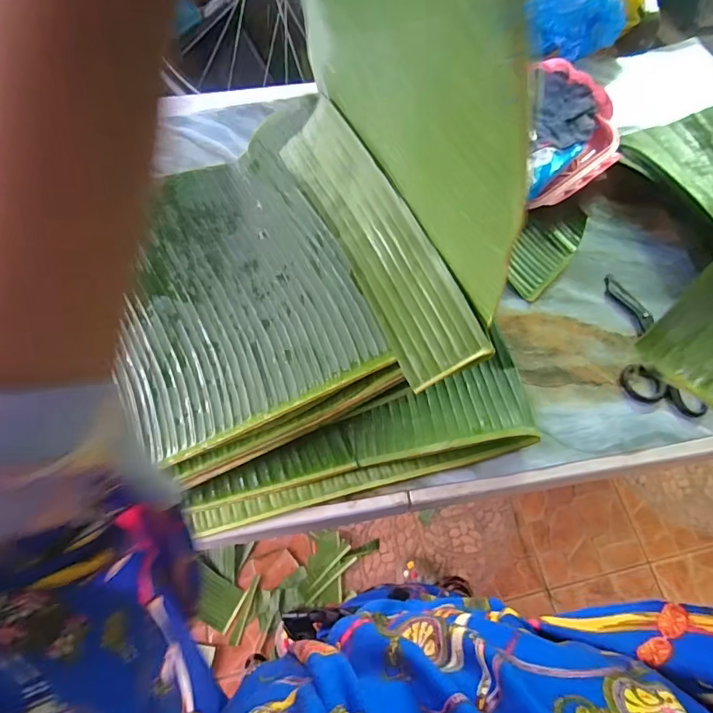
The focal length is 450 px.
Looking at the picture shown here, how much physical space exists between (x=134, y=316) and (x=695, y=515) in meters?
1.544

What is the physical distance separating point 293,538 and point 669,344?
1.118m

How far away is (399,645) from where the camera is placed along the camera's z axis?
25.6 centimetres

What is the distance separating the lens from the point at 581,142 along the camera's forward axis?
0.586 meters

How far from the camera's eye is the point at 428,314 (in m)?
0.406

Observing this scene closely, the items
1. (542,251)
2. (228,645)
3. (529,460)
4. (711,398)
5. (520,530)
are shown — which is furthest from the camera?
(520,530)

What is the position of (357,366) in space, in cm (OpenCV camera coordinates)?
(0.1, 0.9, 39.9)

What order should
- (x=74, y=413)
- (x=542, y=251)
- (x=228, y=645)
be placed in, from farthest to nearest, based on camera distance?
1. (x=228, y=645)
2. (x=542, y=251)
3. (x=74, y=413)

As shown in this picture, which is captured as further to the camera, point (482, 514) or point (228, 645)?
point (482, 514)

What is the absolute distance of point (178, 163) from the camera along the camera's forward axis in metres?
0.600

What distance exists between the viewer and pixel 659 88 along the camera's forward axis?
0.744 metres

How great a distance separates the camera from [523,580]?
4.013ft

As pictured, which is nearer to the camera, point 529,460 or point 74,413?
point 74,413

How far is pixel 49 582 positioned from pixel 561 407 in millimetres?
444

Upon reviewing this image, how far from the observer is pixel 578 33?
634 mm

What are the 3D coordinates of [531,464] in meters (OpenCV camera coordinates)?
(0.171, 0.106, 0.438)

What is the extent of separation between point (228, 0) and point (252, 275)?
0.589 m

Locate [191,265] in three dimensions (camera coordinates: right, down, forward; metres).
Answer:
(-0.185, -0.102, 0.503)

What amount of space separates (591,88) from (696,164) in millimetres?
171

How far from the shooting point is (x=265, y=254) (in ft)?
1.637

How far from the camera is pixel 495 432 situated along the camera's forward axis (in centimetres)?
41.6

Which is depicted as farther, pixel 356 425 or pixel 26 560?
pixel 356 425

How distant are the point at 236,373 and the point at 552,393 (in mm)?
331
